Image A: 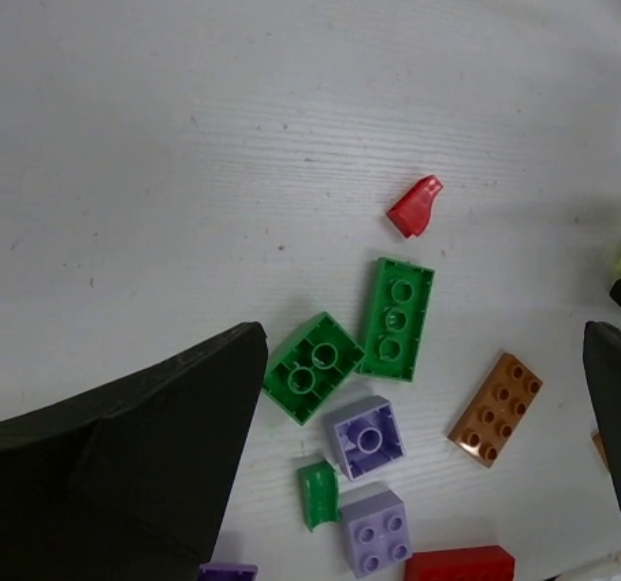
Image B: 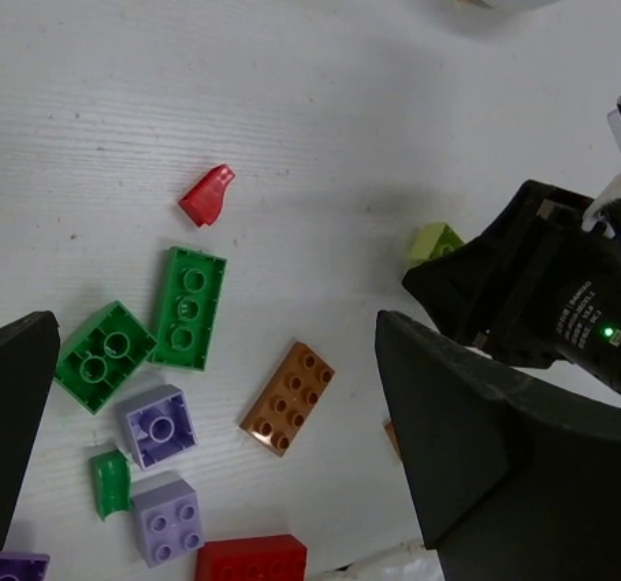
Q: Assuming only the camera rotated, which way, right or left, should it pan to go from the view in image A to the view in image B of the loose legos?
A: right
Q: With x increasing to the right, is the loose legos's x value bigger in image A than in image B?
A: yes
